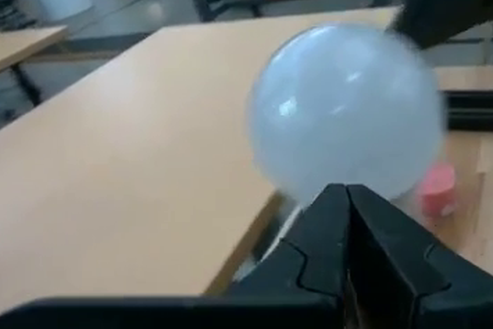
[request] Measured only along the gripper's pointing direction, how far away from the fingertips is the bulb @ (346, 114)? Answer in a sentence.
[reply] In the gripper's forward direction, the gap from the tips to the bulb @ (346, 114) measures 2.1 centimetres.
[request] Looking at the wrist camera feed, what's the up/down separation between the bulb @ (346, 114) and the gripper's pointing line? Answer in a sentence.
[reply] In tool coordinates, the vertical delta from the gripper's pointing axis to the bulb @ (346, 114) is 1.6 centimetres up.
